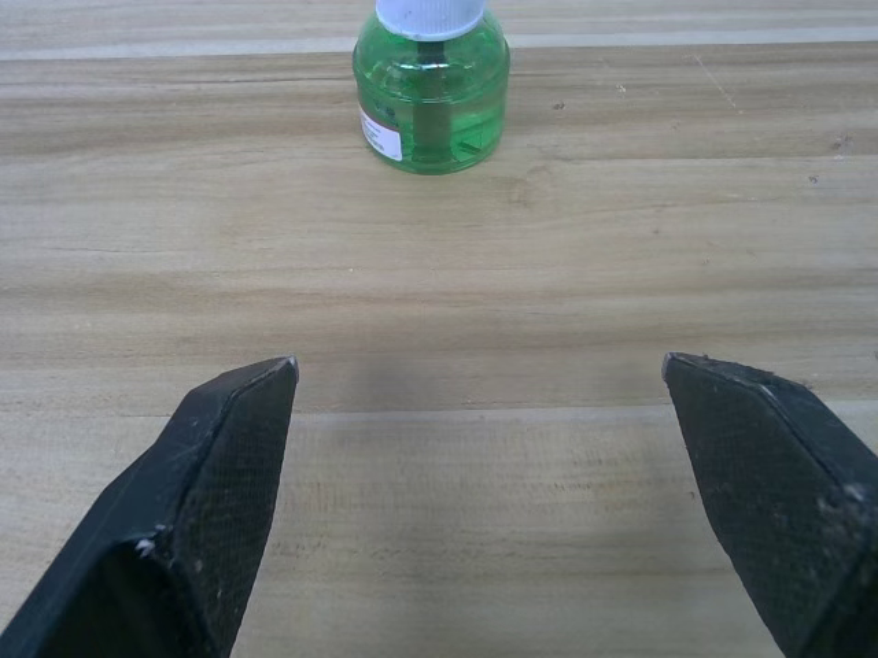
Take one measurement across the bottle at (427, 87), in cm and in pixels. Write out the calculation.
Physical size ≈ 4.0 cm
Endpoints: (357, 87), (506, 87)
Size in pixels = 506 - 357 = 149 px
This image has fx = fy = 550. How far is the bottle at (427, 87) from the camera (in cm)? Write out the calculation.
Depth = focal length · physical size / size in pixels = 550 · 4.0 / 149 = 14.8 cm
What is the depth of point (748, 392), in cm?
7.5
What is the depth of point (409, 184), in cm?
15.8
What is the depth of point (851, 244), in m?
0.142
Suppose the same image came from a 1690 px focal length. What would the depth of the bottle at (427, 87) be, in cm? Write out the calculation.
Depth = focal length · physical size / size in pixels = 1690 · 4.0 / 149 = 45.4 cm
